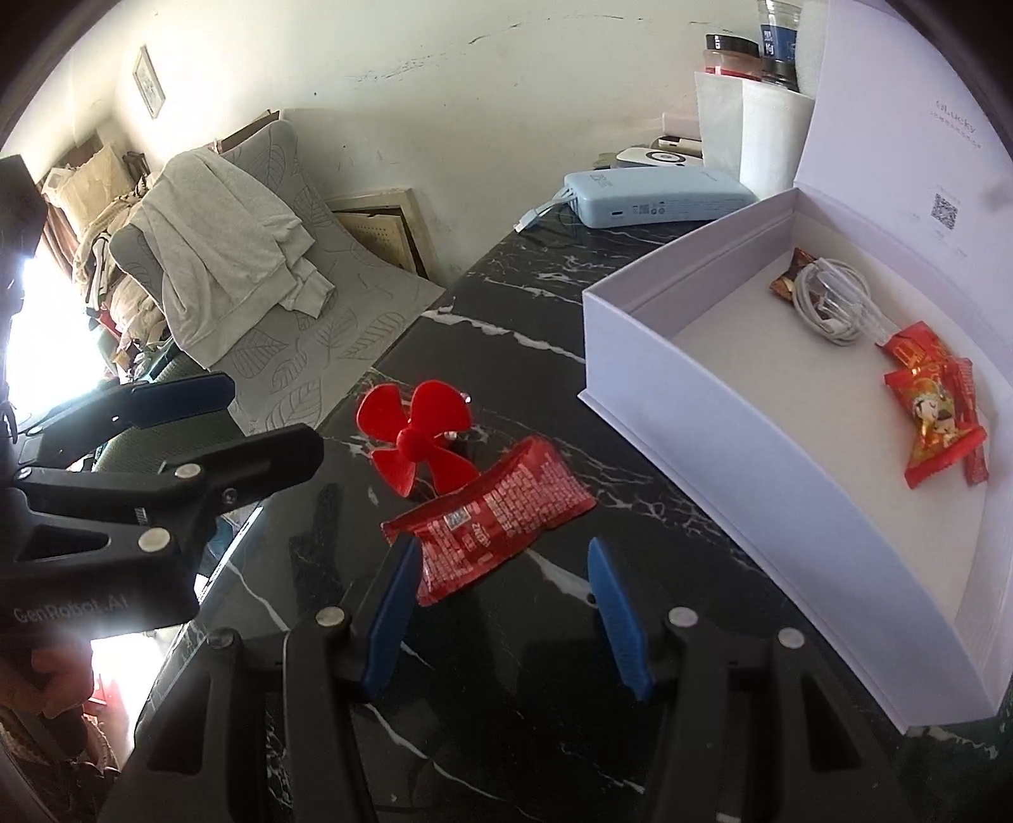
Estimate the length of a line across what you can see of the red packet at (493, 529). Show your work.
True size ≈ 3.2 cm
Edges: (467, 485), (510, 557)
Size in the image = √((510 − 467)² + (557 − 485)²) = 84 px
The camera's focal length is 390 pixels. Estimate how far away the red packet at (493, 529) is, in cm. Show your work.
Distance from the camera = focal length × true size ÷ size in the image = 390 × 3.2 ÷ 84 = 14.9 cm
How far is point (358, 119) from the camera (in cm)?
54.1
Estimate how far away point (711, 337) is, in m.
0.175
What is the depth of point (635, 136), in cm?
37.3
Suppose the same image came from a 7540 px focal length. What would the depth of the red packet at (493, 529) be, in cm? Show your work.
Distance from the camera = focal length × true size ÷ size in the image = 7540 × 3.2 ÷ 84 = 287.2 cm
